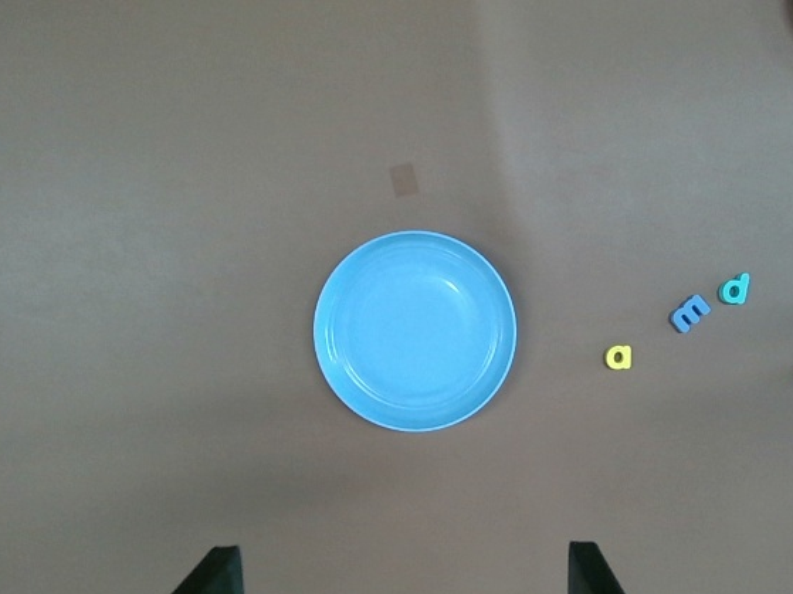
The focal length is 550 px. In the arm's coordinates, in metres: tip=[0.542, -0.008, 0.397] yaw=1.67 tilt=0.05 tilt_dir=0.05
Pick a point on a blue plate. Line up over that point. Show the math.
Blue plate: pixel (414, 329)
Spot straight below the gripper: (433, 352)
Offset right in the picture ≈ -0.019 m
Offset up in the picture ≈ 0.024 m
Picture right, in the arm's axes = (cos(yaw), sin(yaw)) = (cos(1.67), sin(1.67)) = (-0.099, 0.995)
Picture up, in the arm's axes = (-sin(yaw), cos(yaw)) = (-0.995, -0.099)
Move = offset right × picture right + offset up × picture up = -0.019 × (-0.099, 0.995) + 0.024 × (-0.995, -0.099) = (-0.022, -0.021) m
New position = tip + move = (0.542, -0.008) + (-0.022, -0.021) = (0.520, -0.029) m
Distance to move = √((-0.022)² + (-0.021)²) = 0.030 m
Lined up already (within 0.02 m)? 0.030 ≥ 0.02, so no
